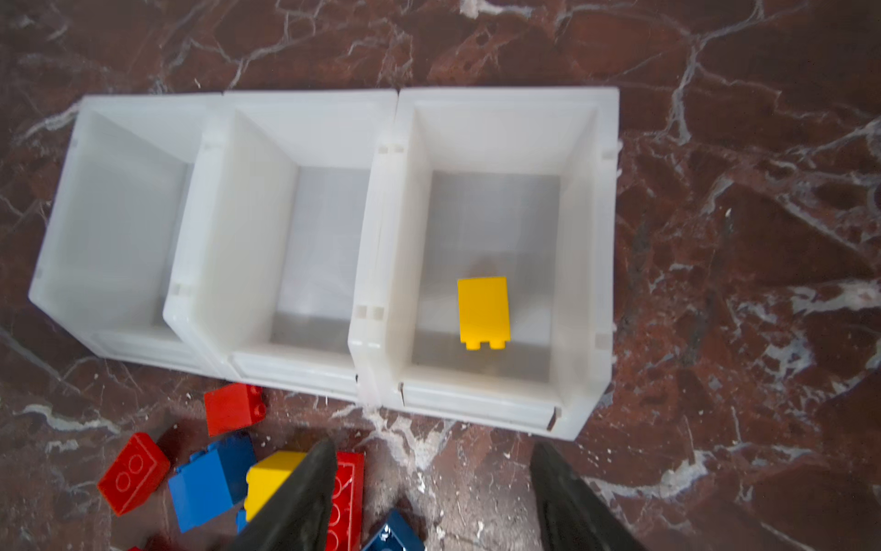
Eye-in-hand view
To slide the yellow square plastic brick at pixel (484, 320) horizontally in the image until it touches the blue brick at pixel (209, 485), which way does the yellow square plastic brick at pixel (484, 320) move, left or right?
left
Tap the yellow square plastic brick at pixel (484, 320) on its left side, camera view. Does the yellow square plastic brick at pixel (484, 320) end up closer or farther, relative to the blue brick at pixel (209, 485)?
farther
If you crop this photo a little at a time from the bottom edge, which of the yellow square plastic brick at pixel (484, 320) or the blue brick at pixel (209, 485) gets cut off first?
the blue brick
